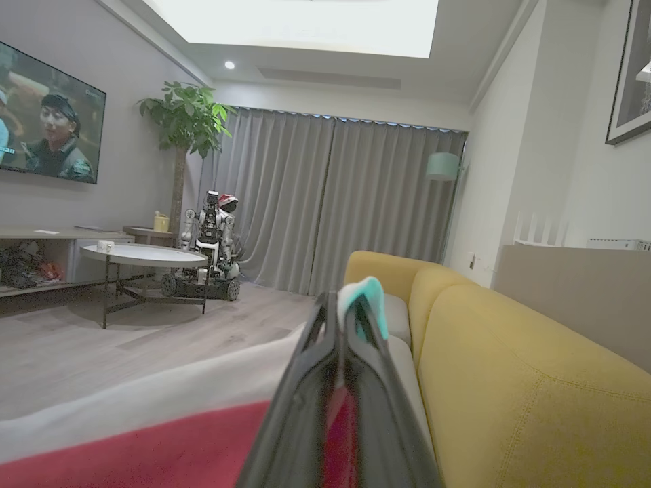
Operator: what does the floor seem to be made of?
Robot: light wood planks or laminate
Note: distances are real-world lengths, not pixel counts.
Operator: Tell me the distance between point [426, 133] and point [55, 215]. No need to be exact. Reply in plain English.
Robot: Taking depth into account, point [426, 133] and point [55, 215] are 3.0 m apart.
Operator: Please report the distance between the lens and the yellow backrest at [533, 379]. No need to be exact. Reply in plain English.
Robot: The yellow backrest at [533, 379] sits 0.5 m from the camera.
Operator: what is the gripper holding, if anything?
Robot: it's pinching a piece of soft fabric with white, teal and red parts.
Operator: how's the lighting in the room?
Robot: it's evenly lit, with a big bright panel on the ceiling that looks washed out.
